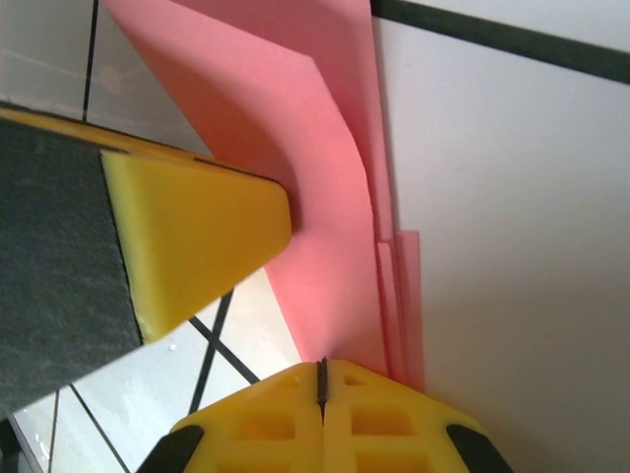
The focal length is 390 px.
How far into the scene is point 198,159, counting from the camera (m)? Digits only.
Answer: 0.093
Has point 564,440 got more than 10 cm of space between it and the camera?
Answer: no
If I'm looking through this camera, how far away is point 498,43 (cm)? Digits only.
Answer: 6.5
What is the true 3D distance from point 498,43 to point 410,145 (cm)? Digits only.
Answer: 2.2
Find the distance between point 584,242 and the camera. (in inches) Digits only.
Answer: 2.4
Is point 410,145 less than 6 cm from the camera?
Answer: no
